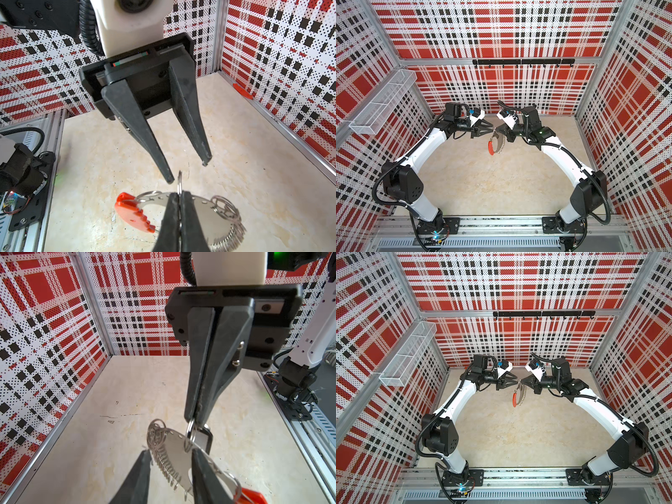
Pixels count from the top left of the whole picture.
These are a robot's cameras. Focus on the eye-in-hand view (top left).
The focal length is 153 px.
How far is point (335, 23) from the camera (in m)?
0.35
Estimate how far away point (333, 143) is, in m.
0.44
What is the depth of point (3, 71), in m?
0.51
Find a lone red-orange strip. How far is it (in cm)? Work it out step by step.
Location: (242, 93)
Edges: (233, 83), (251, 99)
Span in pixels = √((251 − 233)² + (99 − 83)²) = 24 px
Physical span ≈ 10.9 cm
Distance = focal length × physical span / span in pixels = 153 × 10.9 / 24 = 69.5 cm
